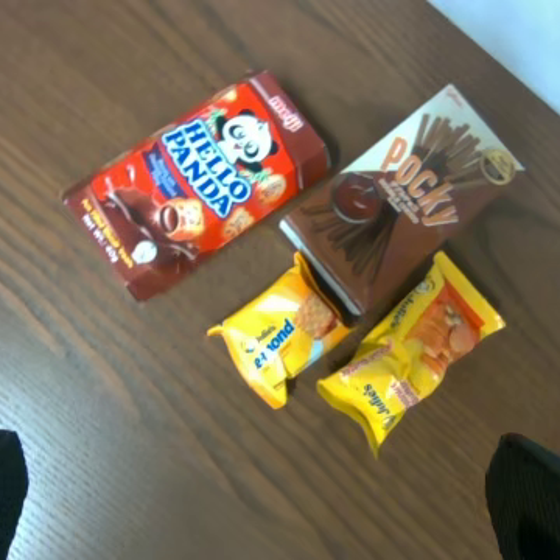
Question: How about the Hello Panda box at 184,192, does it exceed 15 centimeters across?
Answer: No

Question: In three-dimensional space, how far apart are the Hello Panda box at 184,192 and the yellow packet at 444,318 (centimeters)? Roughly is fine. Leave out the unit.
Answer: 17

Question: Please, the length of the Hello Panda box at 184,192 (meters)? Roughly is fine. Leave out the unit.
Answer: 0.14

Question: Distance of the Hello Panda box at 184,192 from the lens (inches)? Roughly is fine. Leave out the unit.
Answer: 11

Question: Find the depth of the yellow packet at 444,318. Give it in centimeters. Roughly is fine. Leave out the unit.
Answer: 31

